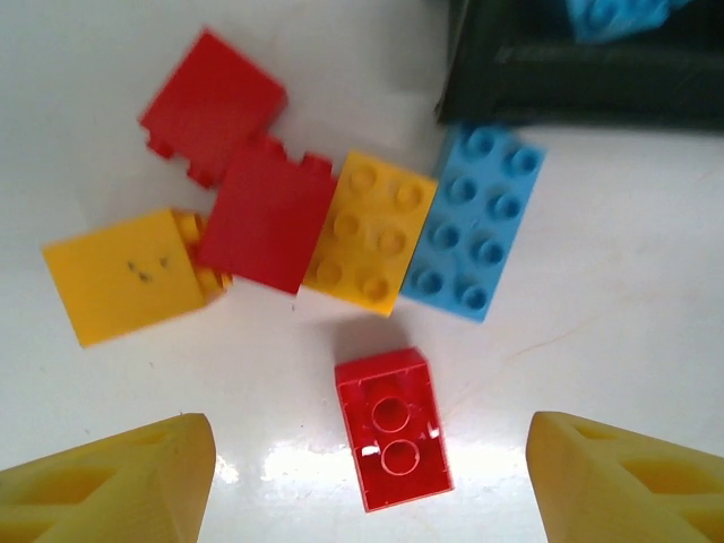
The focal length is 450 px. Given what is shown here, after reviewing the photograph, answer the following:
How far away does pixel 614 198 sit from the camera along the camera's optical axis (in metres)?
0.17

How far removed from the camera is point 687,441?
18.7 centimetres

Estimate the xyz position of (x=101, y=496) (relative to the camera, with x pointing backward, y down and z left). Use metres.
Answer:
(-0.062, 0.032, 0.037)

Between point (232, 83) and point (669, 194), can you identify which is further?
point (669, 194)

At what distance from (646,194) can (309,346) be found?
0.479 feet

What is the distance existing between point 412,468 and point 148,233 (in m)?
0.11

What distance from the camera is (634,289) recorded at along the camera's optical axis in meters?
0.18

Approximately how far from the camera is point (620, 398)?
18.2 cm

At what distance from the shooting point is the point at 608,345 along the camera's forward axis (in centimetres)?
17.9

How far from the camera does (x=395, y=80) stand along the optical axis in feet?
0.53

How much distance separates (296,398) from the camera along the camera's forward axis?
169 mm

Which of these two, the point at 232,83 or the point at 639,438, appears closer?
the point at 639,438

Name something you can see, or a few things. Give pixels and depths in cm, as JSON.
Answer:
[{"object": "lone red brick", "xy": [394, 428], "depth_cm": 14.8}]

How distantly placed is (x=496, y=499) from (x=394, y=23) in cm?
18.9

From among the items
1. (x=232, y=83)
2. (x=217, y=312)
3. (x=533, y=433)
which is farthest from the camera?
(x=217, y=312)

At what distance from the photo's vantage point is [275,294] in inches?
6.47

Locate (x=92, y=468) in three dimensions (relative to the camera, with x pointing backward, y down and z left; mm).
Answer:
(-72, 32, 44)

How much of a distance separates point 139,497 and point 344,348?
10.6 centimetres
